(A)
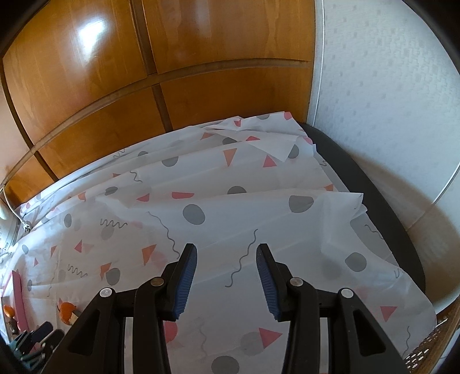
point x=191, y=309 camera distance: 7.1 in
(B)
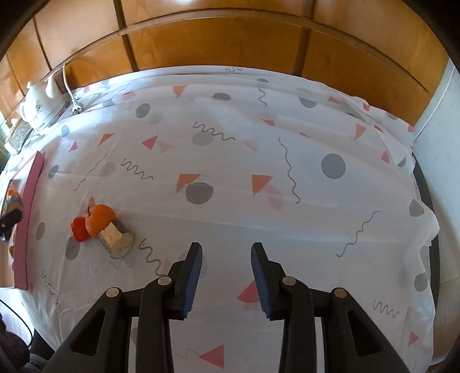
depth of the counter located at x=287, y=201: 7.4 in
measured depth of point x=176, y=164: 8.4 in
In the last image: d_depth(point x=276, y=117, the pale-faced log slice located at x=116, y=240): 3.7 in
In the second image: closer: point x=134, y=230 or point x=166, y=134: point x=134, y=230
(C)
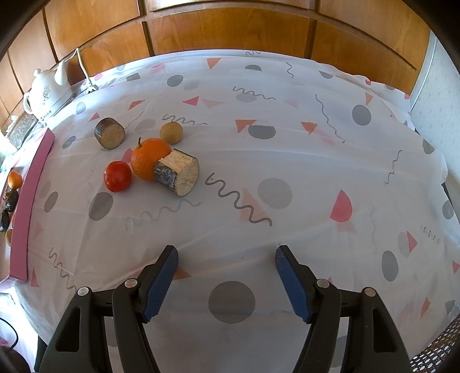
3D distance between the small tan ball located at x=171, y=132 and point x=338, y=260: 7.7 in
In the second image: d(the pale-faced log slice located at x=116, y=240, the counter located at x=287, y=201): 7.1 in
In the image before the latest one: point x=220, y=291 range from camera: 5.8 in
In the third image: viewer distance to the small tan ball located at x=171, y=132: 6.6 in
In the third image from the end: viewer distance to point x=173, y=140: 14.5 in
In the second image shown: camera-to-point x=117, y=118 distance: 10.2 in
